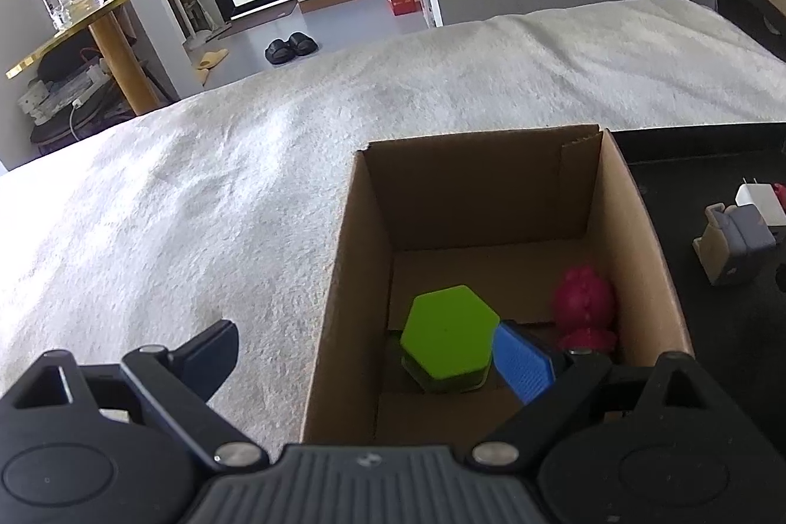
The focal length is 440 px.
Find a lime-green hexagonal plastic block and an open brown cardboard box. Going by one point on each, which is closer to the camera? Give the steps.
Lime-green hexagonal plastic block: pixel (450, 338), depth ~ 20.2 cm
Open brown cardboard box: pixel (645, 241), depth ~ 16.7 cm
Depths: 16.7 < 20.2
Closer to the camera: open brown cardboard box
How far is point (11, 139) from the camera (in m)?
1.183
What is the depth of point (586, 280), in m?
0.213
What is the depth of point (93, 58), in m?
1.285
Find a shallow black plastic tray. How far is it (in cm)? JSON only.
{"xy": [727, 137], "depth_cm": 27.6}
